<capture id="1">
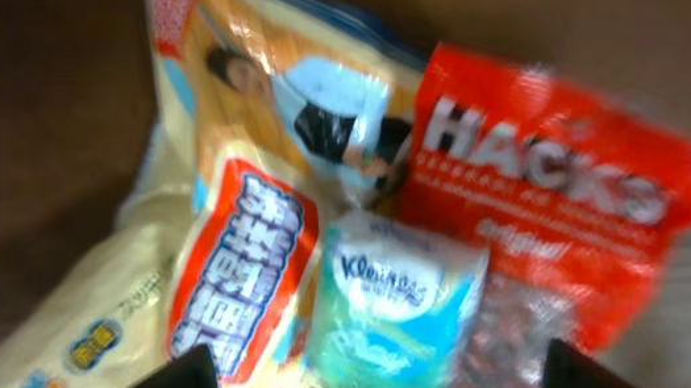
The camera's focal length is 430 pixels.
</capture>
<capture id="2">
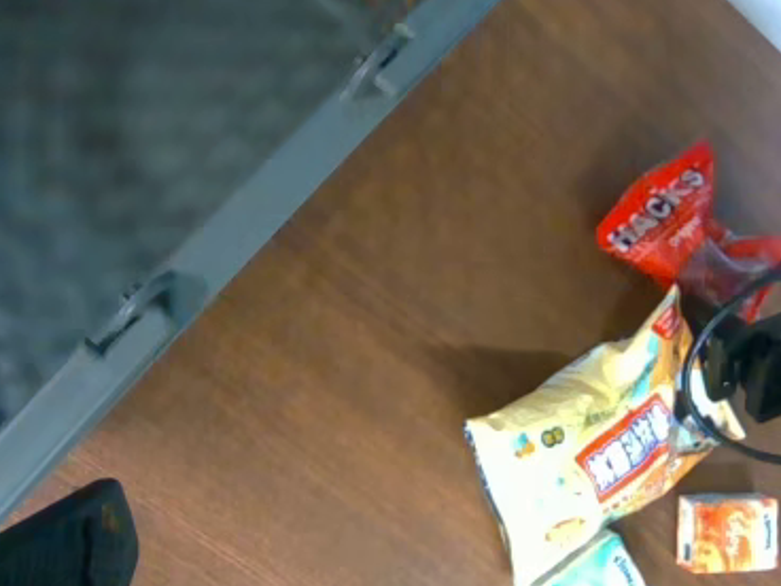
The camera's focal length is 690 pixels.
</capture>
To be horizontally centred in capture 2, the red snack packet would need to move left.
